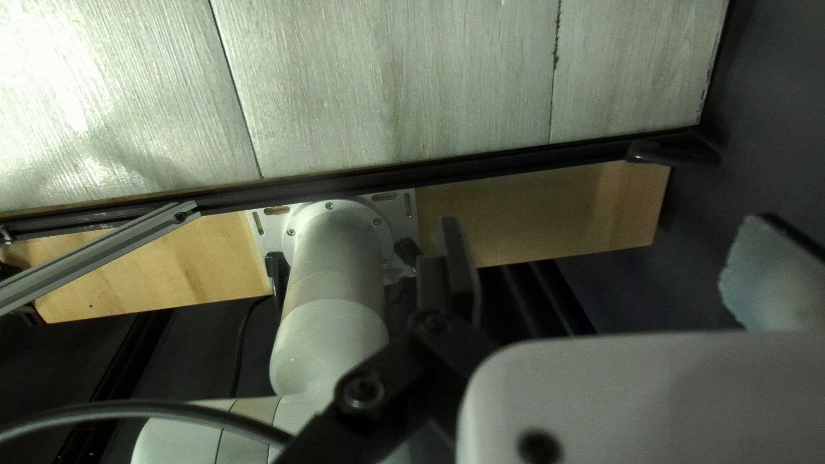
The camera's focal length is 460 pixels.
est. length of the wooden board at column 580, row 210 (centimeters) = 28.7
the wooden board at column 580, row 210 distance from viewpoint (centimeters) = 53.9
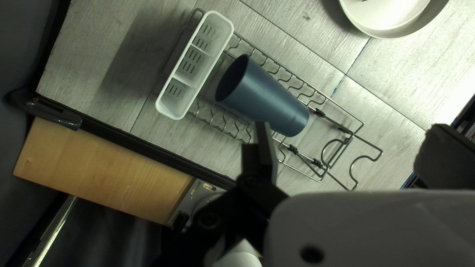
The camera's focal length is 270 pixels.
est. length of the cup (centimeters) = 15.8
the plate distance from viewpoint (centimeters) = 49.5
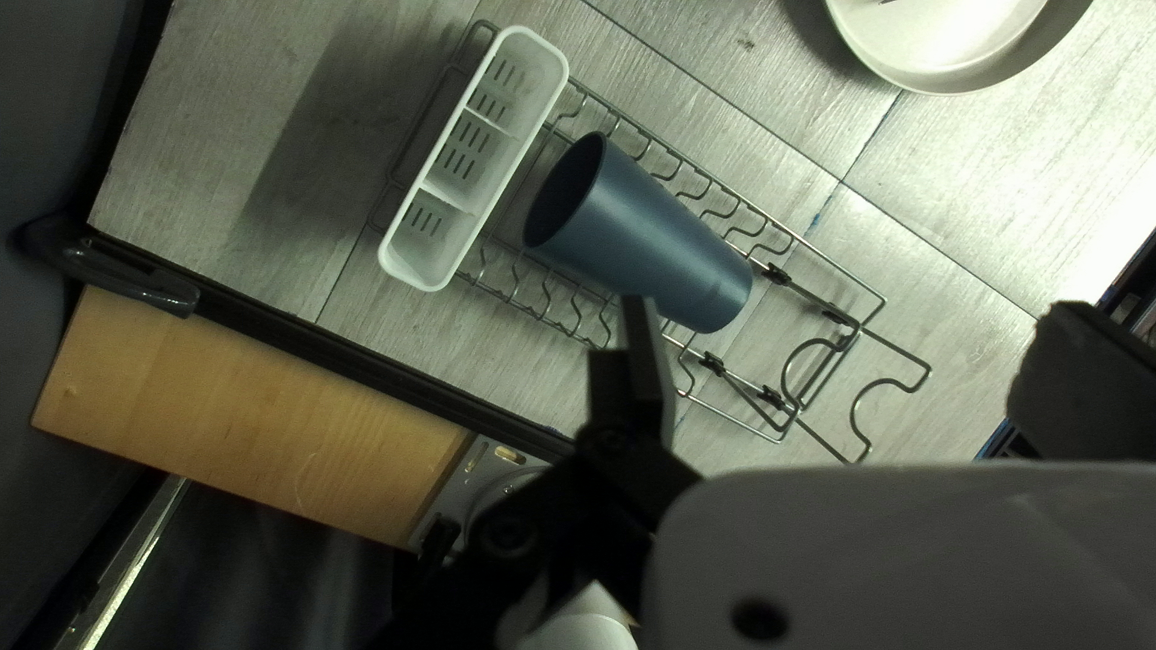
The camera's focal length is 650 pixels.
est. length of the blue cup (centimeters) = 15.4
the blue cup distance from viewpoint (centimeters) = 39.2
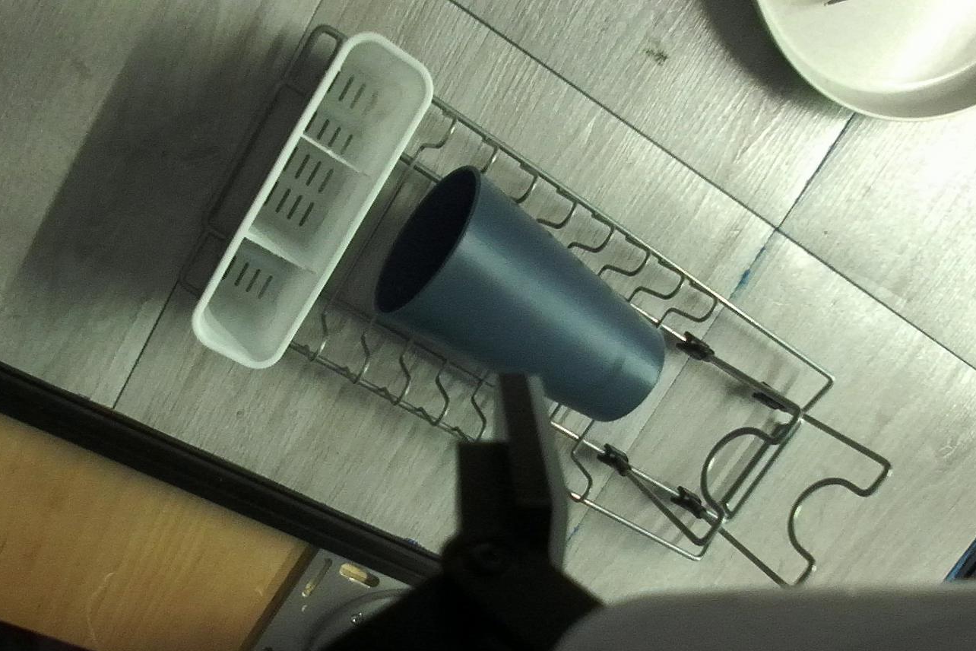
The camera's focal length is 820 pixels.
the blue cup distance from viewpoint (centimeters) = 37.2
